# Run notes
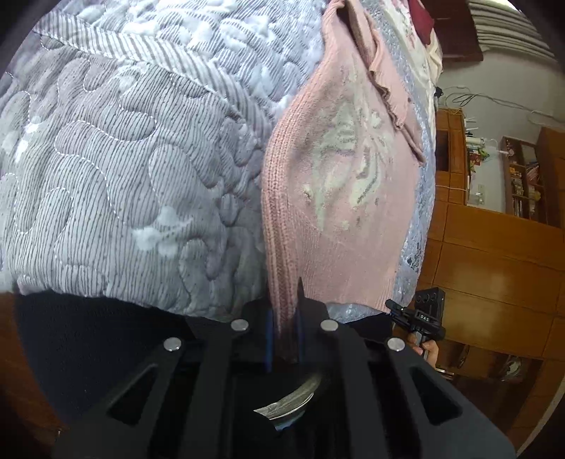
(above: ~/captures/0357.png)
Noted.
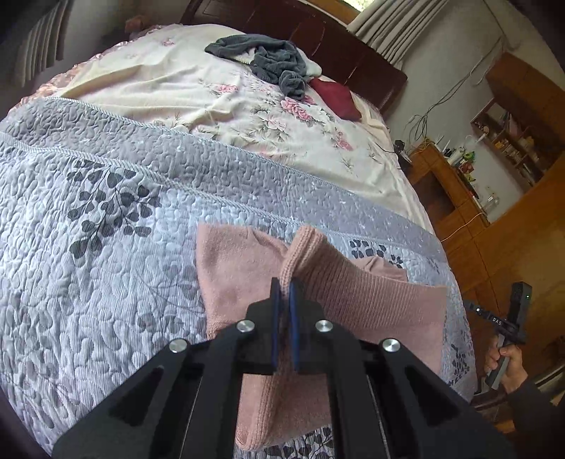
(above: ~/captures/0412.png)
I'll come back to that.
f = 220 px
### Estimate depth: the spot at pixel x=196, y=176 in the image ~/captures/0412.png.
36.7 cm or so.

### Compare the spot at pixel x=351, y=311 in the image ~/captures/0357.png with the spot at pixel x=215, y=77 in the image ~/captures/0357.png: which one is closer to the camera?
It's the spot at pixel x=215, y=77 in the image ~/captures/0357.png.

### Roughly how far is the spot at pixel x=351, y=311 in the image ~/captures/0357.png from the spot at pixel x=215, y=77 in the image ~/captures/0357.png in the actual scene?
32.7 cm

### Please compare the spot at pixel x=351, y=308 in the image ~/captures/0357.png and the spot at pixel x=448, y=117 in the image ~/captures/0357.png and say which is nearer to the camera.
Pretty sure it's the spot at pixel x=351, y=308 in the image ~/captures/0357.png.

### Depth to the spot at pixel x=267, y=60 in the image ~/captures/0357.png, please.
The depth is 9.8 cm.

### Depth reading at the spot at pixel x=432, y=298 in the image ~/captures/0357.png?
Roughly 40.5 cm.

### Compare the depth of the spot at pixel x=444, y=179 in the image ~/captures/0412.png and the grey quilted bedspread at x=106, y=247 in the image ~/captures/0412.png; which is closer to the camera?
The grey quilted bedspread at x=106, y=247 in the image ~/captures/0412.png, it seems.

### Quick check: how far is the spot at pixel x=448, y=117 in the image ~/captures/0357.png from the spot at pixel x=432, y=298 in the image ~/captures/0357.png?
Estimated: 236.7 cm.

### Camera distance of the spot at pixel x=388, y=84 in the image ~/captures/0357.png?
29.4 cm or so.

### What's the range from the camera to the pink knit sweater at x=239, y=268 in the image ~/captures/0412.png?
Roughly 31.4 cm.

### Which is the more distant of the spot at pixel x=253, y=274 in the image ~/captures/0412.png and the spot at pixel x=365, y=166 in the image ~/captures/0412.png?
I think the spot at pixel x=365, y=166 in the image ~/captures/0412.png.

